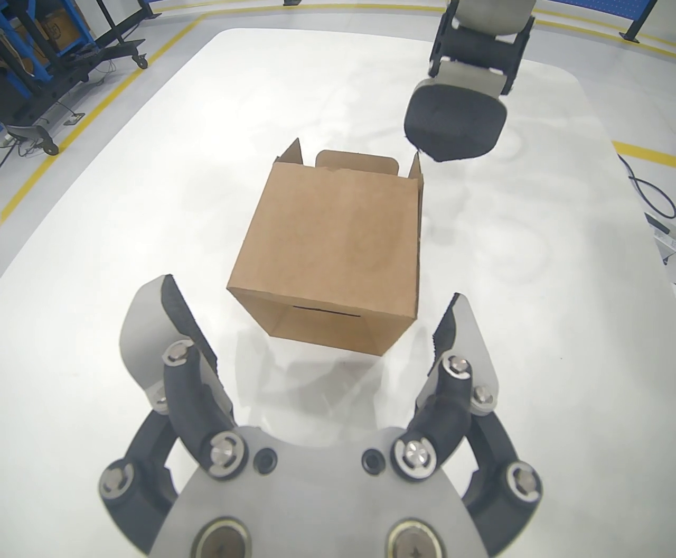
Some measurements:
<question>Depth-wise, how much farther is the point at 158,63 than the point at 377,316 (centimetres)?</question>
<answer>163.9 cm</answer>
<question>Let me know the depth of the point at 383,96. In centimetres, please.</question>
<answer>30.9 cm</answer>
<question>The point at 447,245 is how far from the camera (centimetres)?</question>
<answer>21.2 cm</answer>
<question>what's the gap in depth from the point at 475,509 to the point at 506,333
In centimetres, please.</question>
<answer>11.7 cm</answer>
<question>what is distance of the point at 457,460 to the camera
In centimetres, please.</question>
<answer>14.3 cm</answer>
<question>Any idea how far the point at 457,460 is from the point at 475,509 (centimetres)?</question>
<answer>10.3 cm</answer>
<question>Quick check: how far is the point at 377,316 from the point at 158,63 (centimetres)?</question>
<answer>263.8 cm</answer>
